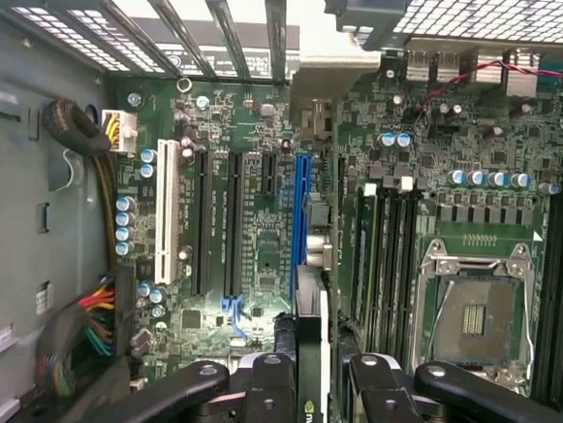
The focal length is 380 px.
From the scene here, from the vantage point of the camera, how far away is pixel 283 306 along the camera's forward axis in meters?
0.245

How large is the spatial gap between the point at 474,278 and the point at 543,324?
56mm

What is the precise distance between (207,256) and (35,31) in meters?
0.143

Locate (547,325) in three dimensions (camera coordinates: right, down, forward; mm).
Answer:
(174, 74, 243)

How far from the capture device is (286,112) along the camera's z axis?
0.236m

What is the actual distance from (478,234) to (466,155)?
0.051 meters

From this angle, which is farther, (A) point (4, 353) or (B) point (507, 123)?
(B) point (507, 123)

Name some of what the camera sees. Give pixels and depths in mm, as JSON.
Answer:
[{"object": "gpu", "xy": [313, 359], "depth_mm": 125}, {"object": "green motherboard", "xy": [254, 215], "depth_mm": 240}]

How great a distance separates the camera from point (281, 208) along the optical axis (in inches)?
9.44

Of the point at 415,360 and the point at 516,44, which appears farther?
the point at 415,360

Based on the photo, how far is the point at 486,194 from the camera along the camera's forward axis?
0.238 m

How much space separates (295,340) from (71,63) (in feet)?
0.579

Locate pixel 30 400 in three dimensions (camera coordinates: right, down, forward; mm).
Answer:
(-112, 84, 172)

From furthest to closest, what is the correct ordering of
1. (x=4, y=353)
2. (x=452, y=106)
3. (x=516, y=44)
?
1. (x=452, y=106)
2. (x=516, y=44)
3. (x=4, y=353)

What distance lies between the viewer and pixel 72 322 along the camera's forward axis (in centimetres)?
18.8

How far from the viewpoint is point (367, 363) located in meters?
0.105

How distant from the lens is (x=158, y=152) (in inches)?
8.85

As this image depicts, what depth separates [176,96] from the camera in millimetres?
235
